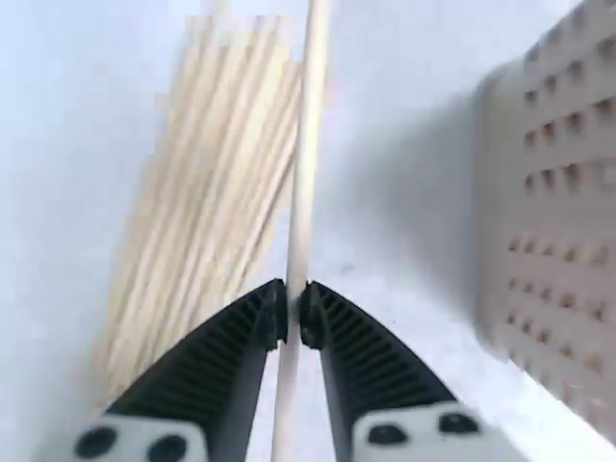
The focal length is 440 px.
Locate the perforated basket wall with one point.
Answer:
[549,211]

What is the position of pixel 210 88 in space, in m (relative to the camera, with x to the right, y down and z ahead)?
(-0.048, -0.071, 0.227)

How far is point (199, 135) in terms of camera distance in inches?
9.03

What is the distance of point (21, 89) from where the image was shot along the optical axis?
0.783 feet

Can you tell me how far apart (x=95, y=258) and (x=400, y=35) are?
0.197m

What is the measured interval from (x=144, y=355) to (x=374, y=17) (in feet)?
0.698

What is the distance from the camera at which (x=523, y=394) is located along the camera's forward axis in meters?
0.219

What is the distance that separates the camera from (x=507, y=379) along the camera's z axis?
21.9 cm

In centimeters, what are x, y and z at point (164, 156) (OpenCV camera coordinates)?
(-7.4, -3.7, 23.2)

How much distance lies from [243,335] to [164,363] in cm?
2.0

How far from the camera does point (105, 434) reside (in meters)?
0.076

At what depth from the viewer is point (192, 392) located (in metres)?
0.089

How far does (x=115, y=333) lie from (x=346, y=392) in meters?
0.190

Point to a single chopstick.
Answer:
[310,143]

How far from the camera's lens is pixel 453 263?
0.219 metres

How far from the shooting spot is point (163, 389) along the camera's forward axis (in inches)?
3.51
